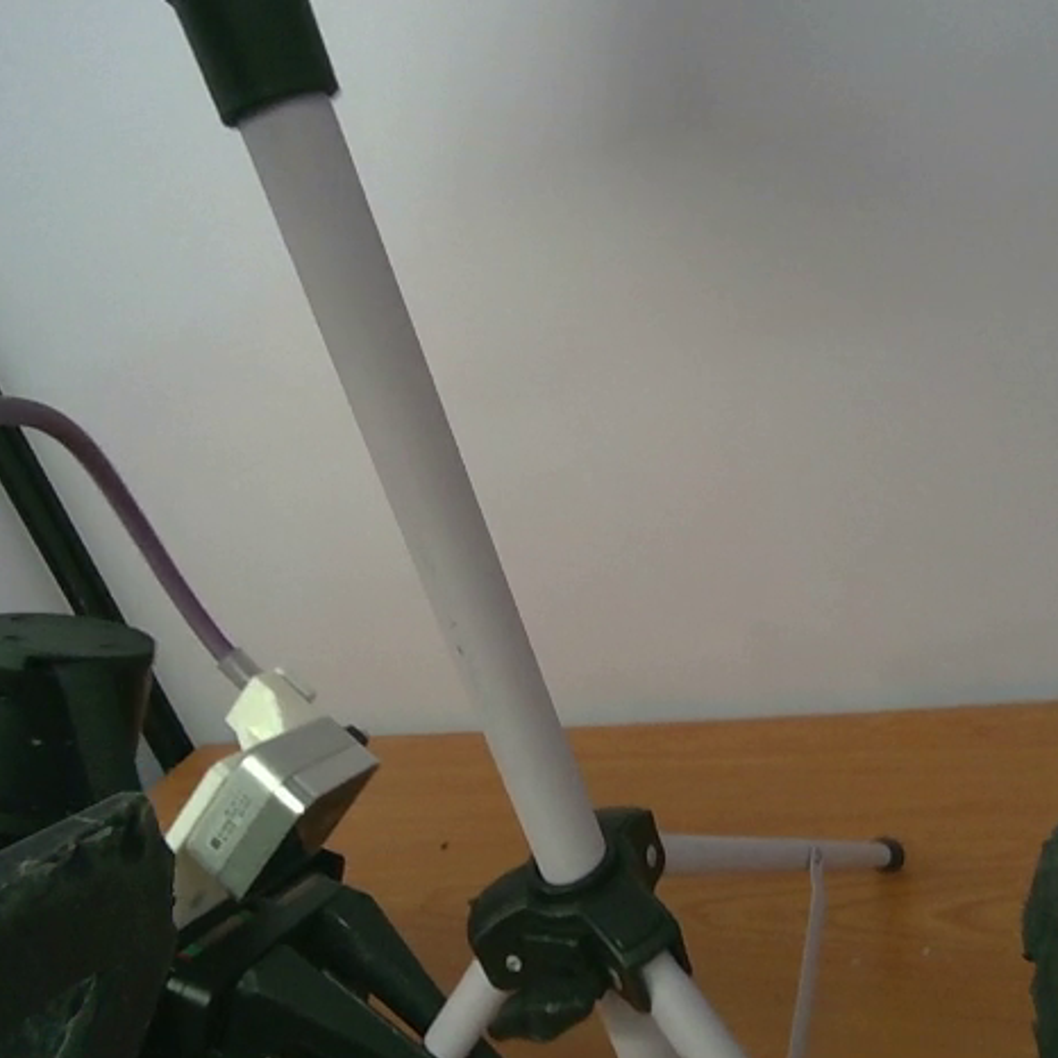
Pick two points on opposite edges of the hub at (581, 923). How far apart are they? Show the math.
Actual size ≈ 5.2 cm
Opposite edges: (476, 953), (662, 901)
Size in pixels = √((662 − 476)² + (953 − 901)²) = 193 px
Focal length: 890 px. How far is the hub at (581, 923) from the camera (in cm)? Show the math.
Depth = focal length × actual size / size in pixels = 890 × 5.2 / 193 = 24.0 cm
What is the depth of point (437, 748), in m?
0.787
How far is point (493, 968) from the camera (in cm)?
23.5
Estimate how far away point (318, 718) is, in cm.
27.3
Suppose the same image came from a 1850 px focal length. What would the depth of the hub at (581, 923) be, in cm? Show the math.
Depth = focal length × actual size / size in pixels = 1850 × 5.2 / 193 = 49.8 cm
